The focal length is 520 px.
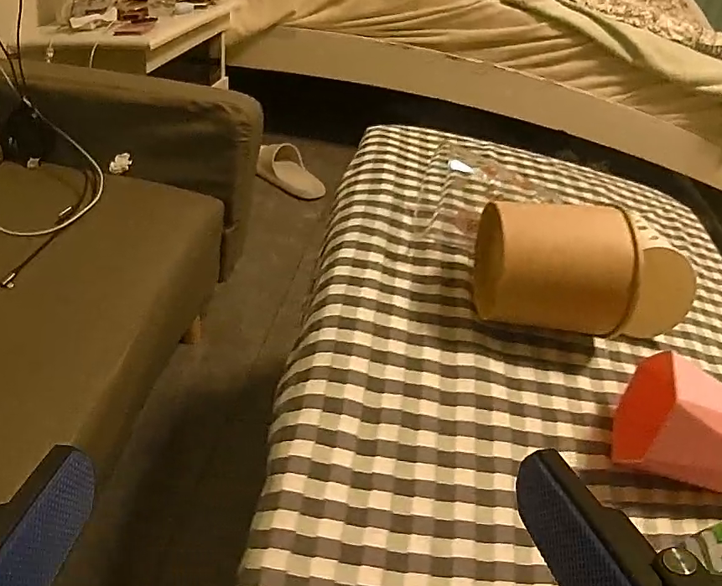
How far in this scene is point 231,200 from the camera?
788mm

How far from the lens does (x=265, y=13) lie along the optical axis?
1.285 meters

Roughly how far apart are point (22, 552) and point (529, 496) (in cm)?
10.4

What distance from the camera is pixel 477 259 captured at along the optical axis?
329mm

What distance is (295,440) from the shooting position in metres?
0.238

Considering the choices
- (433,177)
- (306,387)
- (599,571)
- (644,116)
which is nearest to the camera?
(599,571)

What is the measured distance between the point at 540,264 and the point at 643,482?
138 millimetres

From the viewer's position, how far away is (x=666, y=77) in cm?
117.8

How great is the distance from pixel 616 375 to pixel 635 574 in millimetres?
268

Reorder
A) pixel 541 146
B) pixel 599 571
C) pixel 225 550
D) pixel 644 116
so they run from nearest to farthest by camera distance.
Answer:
pixel 599 571
pixel 225 550
pixel 644 116
pixel 541 146

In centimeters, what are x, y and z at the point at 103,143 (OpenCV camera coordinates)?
(-42.2, -25.2, 75.5)

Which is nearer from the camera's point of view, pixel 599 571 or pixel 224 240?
pixel 599 571

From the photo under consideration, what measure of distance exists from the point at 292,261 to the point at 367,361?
90.0 centimetres

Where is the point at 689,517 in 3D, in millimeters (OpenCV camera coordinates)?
(192, 124, 230)

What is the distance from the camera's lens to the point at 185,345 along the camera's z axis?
36.41 inches

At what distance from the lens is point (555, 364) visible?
30.4 centimetres

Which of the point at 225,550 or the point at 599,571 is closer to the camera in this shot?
the point at 599,571

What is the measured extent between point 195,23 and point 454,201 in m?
0.904

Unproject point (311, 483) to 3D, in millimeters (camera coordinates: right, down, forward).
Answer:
(-21, 86, 223)

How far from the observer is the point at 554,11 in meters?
1.184

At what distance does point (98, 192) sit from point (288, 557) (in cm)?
69.1

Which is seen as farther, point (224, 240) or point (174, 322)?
point (224, 240)

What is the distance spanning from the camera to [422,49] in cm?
129.2
